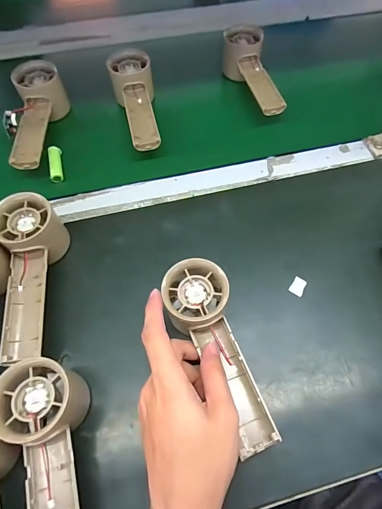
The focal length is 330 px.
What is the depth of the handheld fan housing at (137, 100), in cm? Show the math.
Edges: (124, 48), (150, 150)
True size ≈ 13.9 cm
Size in pixels = √((150 - 124)² + (150 - 48)²) = 105 px
Distance = focal length · true size / size in pixels = 330 · 13.9 / 105 = 43.7 cm
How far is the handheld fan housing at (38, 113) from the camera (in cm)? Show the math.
Edges: (38, 59), (35, 169)
True size ≈ 14.1 cm
Size in pixels = √((38 - 35)² + (169 - 59)²) = 110 px
Distance = focal length · true size / size in pixels = 330 · 14.1 / 110 = 42.3 cm
